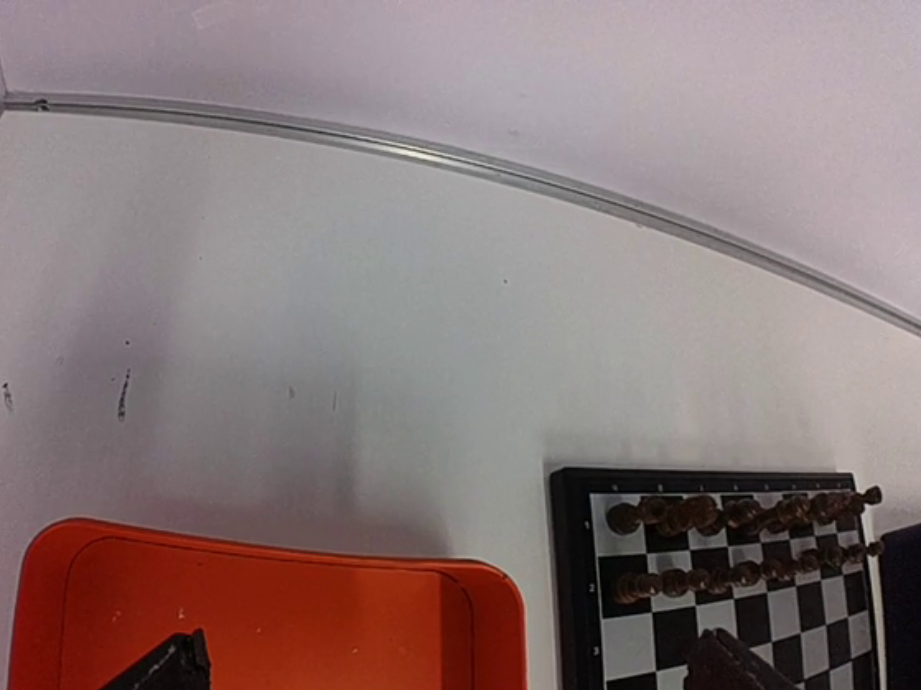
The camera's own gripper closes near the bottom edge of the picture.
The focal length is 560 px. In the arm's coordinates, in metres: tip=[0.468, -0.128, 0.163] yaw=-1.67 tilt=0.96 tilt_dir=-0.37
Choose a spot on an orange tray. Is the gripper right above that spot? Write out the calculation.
Orange tray: pixel (368, 674)
Going straight down, the gripper lands at: (323, 655)
Gap right in the image ~ 0.020 m
Gap up in the image ~ -0.007 m
Image right, in the arm's axes = (cos(yaw), sin(yaw)) = (cos(-1.67), sin(-1.67)) = (-0.099, -0.995)
Image up, in the arm's axes = (-sin(yaw), cos(yaw)) = (0.995, -0.099)
Move = gap right * image right + gap up * image up = 0.020 * (-0.099, -0.995) + (-0.007) * (0.995, -0.099) = (-0.009, -0.019) m
Target = tip + move = (0.468, -0.128) + (-0.009, -0.019) = (0.459, -0.147) m
Distance to move = sqrt((-0.009)**2 + (-0.019)**2) = 0.021 m
Lined up (within 0.02 m)? 0.021 >= 0.02, so no
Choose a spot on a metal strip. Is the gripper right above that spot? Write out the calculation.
Metal strip: pixel (191, 114)
Going straight down, the gripper lands at: (323, 655)
Gap right in the image ~ -0.128 m
Gap up in the image ~ 0.319 m
Image right, in the arm's axes = (cos(yaw), sin(yaw)) = (cos(-1.67), sin(-1.67)) = (-0.099, -0.995)
Image up, in the arm's axes = (-sin(yaw), cos(yaw)) = (0.995, -0.099)
Move = gap right * image right + gap up * image up = -0.128 * (-0.099, -0.995) + 0.319 * (0.995, -0.099) = (0.330, 0.096) m
Target = tip + move = (0.468, -0.128) + (0.330, 0.096) = (0.798, -0.032) m
Distance to move = sqrt(0.330**2 + 0.096**2) = 0.344 m
Lined up (within 0.02 m)? 0.344 >= 0.02, so no
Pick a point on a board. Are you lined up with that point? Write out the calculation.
Board: pixel (806, 624)
Going straight down, the gripper lands at: (323, 655)
Gap right in the image ~ 0.299 m
Gap up in the image ~ -0.001 m
Image right, in the arm's axes = (cos(yaw), sin(yaw)) = (cos(-1.67), sin(-1.67)) = (-0.099, -0.995)
Image up, in the arm's axes = (-sin(yaw), cos(yaw)) = (0.995, -0.099)
Move = gap right * image right + gap up * image up = 0.299 * (-0.099, -0.995) + (-0.001) * (0.995, -0.099) = (-0.031, -0.297) m
Target = tip + move = (0.468, -0.128) + (-0.031, -0.297) = (0.437, -0.425) m
Distance to move = sqrt((-0.031)**2 + (-0.297)**2) = 0.299 m
Lined up (within 0.02 m)? 0.299 >= 0.02, so no
